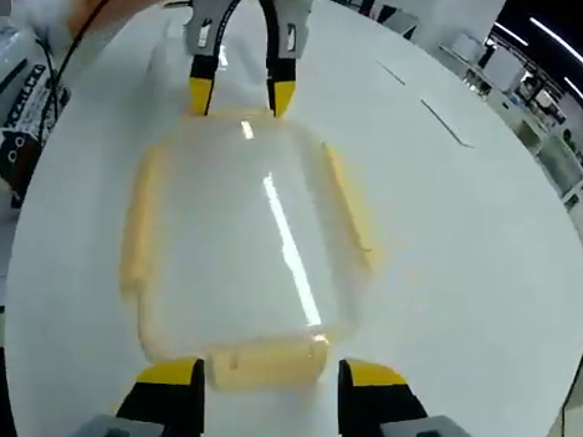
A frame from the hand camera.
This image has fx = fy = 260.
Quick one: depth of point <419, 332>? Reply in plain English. Point <419, 332> has a depth from the camera of 15.5 cm.
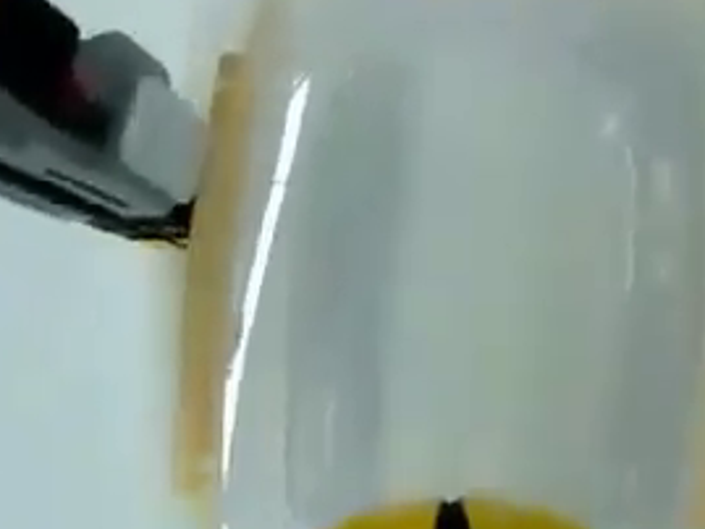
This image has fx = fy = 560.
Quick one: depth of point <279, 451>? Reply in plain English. Point <279, 451> has a depth from the camera of 21.0 cm.
